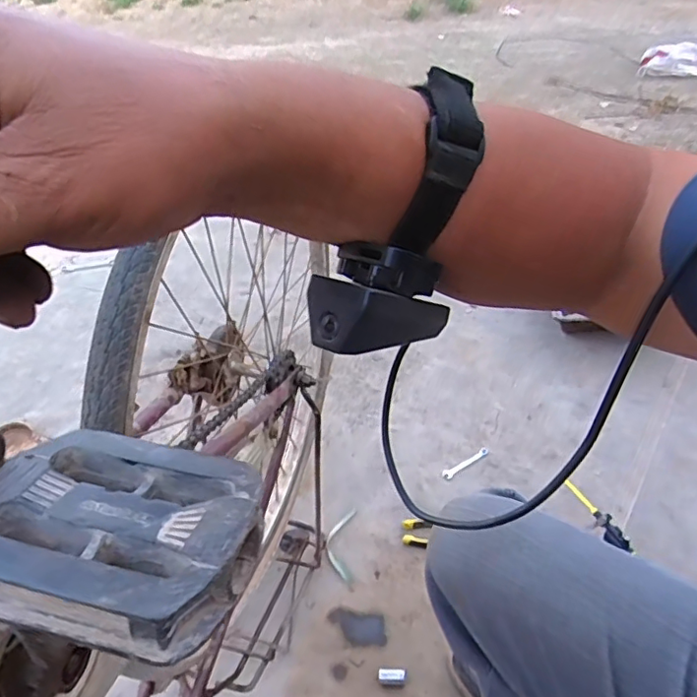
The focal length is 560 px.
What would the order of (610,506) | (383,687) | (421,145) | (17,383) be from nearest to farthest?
(421,145), (383,687), (610,506), (17,383)

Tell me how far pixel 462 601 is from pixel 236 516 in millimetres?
406

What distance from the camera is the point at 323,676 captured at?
840 millimetres

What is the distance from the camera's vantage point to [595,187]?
0.252 metres

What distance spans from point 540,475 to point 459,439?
171mm

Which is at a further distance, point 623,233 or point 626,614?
point 626,614

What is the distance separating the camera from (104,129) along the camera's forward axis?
0.149 meters

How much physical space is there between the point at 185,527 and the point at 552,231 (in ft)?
0.645

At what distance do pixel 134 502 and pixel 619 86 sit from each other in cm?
278.6

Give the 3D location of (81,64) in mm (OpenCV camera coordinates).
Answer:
(-70, -74, 147)

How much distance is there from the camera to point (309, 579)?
3.067 feet

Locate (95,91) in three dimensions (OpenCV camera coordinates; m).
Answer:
(-0.066, -0.067, 0.147)

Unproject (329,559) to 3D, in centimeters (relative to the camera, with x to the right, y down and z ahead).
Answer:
(-3.3, 35.9, 95.5)

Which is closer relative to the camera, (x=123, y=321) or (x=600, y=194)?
(x=600, y=194)

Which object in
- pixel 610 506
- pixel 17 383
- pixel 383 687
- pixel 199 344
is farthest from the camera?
pixel 17 383

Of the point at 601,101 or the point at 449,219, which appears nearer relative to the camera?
the point at 449,219

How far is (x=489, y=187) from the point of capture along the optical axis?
236 millimetres

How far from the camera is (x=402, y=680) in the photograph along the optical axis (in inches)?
33.23

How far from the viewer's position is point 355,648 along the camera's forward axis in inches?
34.77

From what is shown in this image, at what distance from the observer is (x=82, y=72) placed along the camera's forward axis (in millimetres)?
146

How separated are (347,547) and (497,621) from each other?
0.515 meters

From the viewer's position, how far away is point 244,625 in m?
0.916

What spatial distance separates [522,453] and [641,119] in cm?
163.4
